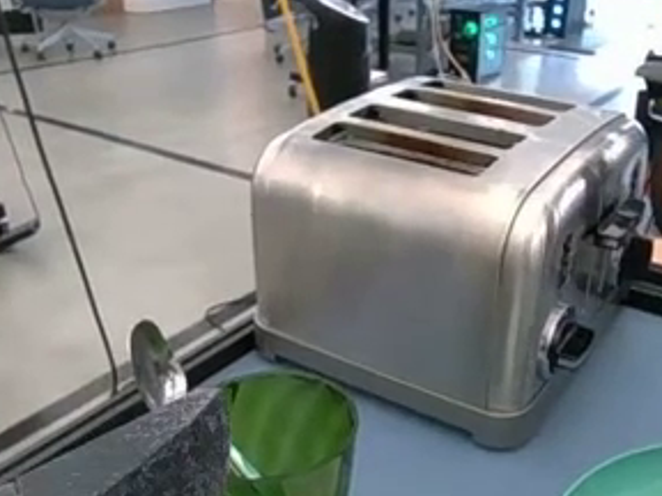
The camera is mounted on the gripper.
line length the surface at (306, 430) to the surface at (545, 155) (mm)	270
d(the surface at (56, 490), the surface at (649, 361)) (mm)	647
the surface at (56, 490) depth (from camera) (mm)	76
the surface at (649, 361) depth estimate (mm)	637
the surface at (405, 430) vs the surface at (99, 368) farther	surface at (99, 368)
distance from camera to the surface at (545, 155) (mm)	538
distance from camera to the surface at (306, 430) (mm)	418
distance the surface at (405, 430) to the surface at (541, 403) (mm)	105
